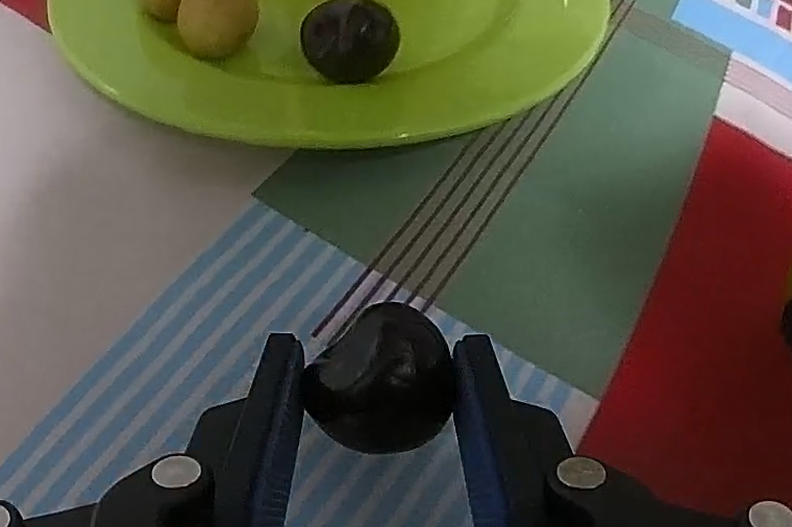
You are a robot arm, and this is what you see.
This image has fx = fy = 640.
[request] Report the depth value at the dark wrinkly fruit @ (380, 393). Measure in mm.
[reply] 107
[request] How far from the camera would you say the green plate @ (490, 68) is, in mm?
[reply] 206
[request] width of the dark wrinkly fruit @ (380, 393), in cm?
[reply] 2.8
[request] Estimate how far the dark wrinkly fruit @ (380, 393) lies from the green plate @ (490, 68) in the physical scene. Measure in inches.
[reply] 5.1
